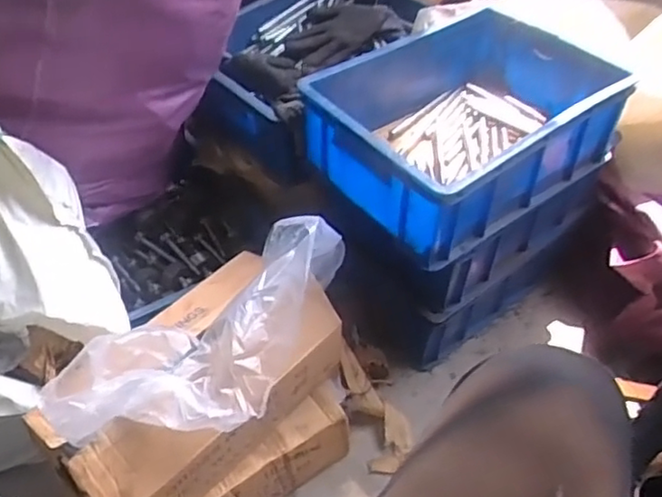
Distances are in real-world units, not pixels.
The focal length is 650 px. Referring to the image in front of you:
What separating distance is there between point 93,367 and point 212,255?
503mm

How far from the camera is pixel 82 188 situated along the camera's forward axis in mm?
949

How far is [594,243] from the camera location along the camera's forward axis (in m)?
1.122

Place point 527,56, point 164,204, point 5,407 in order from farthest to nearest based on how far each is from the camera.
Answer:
point 164,204 > point 527,56 > point 5,407

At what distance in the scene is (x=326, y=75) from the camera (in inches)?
35.73

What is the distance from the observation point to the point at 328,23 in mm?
1156

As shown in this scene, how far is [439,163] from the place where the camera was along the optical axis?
0.991 metres

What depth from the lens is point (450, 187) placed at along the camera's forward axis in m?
0.760

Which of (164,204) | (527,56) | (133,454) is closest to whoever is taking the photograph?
(133,454)

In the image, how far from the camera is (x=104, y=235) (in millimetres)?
1093

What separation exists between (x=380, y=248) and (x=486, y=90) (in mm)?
333

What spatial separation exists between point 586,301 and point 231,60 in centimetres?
72.1

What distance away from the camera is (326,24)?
1157mm

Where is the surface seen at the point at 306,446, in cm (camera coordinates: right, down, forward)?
(-3.4, 27.2, 88.6)

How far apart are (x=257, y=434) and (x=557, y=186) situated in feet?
1.847

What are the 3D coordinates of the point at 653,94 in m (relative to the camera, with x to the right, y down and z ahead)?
(0.499, -0.238, 1.037)

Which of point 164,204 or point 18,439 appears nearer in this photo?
point 18,439

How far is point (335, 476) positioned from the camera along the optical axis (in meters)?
0.964

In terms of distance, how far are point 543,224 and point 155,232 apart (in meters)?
0.652

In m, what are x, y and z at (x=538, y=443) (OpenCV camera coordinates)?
(0.138, 0.130, 0.437)

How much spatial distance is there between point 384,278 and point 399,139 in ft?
0.733

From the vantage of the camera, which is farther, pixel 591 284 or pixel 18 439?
pixel 591 284

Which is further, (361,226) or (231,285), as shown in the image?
(361,226)
